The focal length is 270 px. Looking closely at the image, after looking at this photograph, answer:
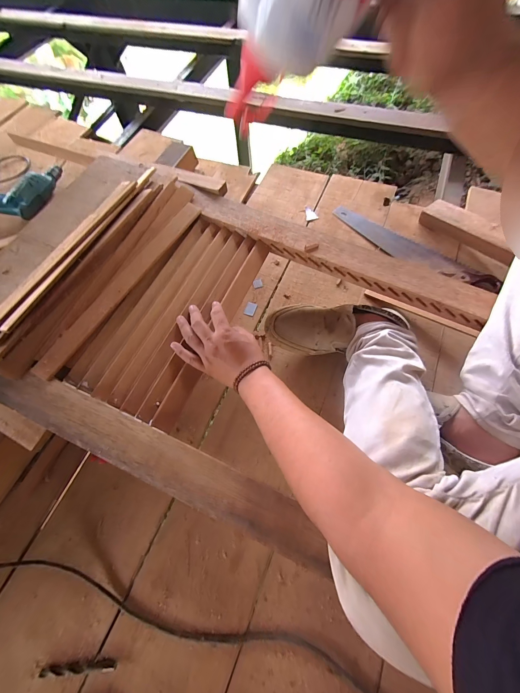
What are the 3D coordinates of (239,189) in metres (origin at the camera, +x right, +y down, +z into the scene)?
(-0.064, -0.480, 0.819)

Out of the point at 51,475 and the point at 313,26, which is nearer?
the point at 313,26

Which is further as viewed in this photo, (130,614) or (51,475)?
(51,475)

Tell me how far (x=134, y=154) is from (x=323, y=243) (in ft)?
2.800

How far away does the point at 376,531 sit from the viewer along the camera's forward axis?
19.0 cm

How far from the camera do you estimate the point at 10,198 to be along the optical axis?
0.767 meters

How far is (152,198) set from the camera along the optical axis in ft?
1.634

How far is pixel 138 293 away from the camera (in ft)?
1.545

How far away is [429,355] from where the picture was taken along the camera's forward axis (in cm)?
56.8

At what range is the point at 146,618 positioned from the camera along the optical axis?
417 mm

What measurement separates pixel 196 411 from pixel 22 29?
8.641 ft

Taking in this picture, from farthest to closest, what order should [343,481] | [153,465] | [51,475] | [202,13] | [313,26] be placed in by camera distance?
[202,13], [51,475], [153,465], [343,481], [313,26]

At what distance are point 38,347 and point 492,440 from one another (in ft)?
2.228

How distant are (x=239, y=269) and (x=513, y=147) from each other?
37.1 cm

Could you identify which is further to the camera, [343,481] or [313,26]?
[343,481]

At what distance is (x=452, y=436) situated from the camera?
40.6 centimetres

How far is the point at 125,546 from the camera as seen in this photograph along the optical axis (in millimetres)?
456

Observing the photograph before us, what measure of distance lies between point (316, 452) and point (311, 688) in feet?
1.311

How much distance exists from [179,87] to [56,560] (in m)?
1.522

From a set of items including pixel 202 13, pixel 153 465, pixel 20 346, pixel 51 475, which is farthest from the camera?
pixel 202 13

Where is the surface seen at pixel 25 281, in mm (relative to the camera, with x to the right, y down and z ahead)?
(-384, -106, 439)

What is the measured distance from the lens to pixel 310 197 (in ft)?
2.572

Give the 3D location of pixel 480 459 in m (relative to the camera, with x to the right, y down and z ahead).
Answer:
(0.319, 0.163, 0.388)
